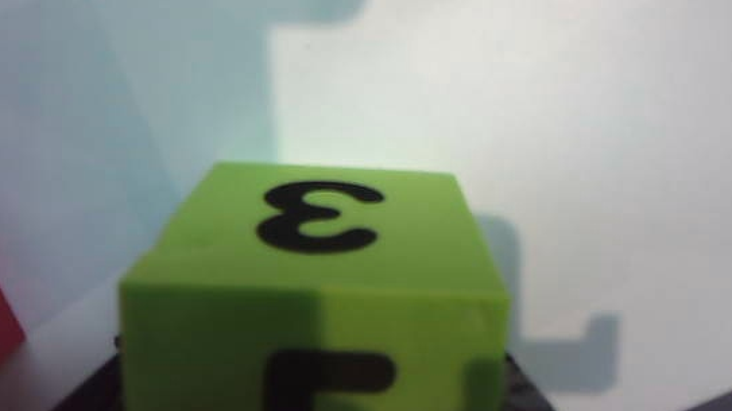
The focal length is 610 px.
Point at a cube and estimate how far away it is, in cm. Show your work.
Pixel: (316, 332)
Endpoints: (119, 301), (508, 301)
Size in the image = 508 - 119 = 389 px
Physical size ≈ 4.9 cm
Depth = focal length * physical size / size in the image = 610 * 4.9 / 389 = 7.7 cm
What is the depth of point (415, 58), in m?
0.121
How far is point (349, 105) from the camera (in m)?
0.123
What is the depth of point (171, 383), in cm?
7.9
